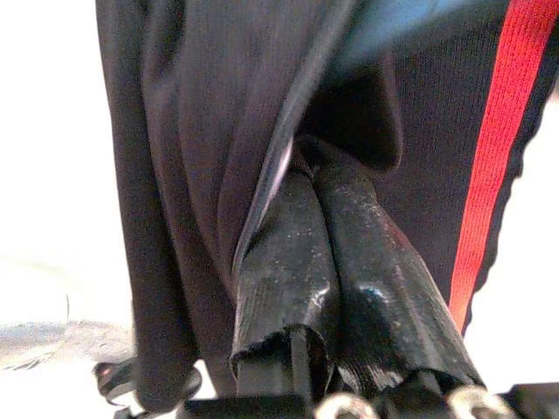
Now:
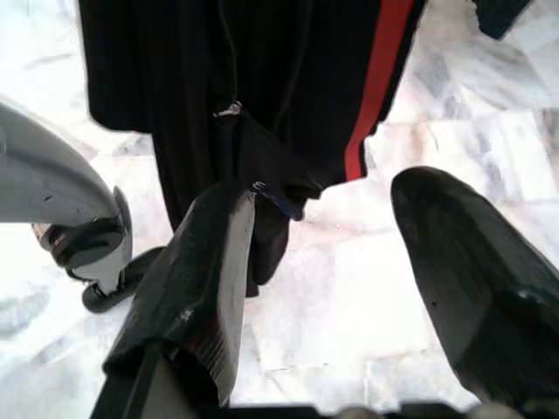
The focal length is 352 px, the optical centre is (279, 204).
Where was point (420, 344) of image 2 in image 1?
out of view
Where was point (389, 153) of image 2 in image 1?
hidden
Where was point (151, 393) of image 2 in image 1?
on the gripper
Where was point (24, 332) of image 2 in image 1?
out of view
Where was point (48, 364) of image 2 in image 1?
out of view
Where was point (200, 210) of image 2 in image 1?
on the gripper
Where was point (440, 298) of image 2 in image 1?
on the gripper
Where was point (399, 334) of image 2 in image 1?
out of view
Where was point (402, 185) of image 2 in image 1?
on the gripper
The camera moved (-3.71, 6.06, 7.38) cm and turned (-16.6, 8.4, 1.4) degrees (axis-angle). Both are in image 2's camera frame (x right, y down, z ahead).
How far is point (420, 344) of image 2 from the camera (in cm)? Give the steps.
Match in image 1: out of view, so can't triangulate
Depth by eye ≈ 74.4 cm
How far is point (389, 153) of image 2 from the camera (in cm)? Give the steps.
Match in image 1: hidden, so can't triangulate
Depth by eye ≈ 99.3 cm
